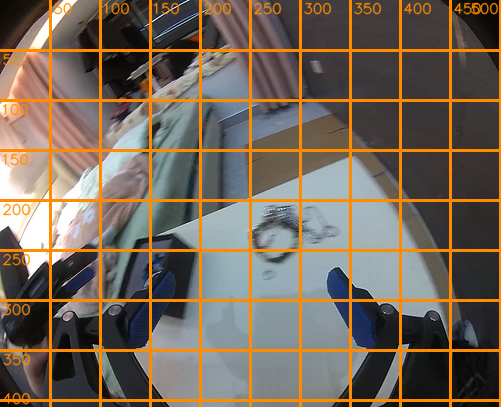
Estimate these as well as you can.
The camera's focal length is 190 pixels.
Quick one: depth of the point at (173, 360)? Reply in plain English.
I'd say 201 millimetres.
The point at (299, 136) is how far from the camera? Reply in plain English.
Its depth is about 1142 millimetres.
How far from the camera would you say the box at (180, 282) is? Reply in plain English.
Estimated at 254 millimetres.
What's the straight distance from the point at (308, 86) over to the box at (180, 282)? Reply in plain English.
Somewhere around 1697 millimetres.
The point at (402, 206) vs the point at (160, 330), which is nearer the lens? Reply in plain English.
The point at (160, 330), it seems.
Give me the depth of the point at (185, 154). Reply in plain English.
The camera is 740 millimetres from the point at (185, 154).
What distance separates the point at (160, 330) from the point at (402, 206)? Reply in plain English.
That's roughly 870 millimetres.
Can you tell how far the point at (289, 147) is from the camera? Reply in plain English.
I'd estimate 1112 millimetres.
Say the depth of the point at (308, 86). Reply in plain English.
About 1319 millimetres.
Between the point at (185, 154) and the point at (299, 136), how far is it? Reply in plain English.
Looks like 754 millimetres.
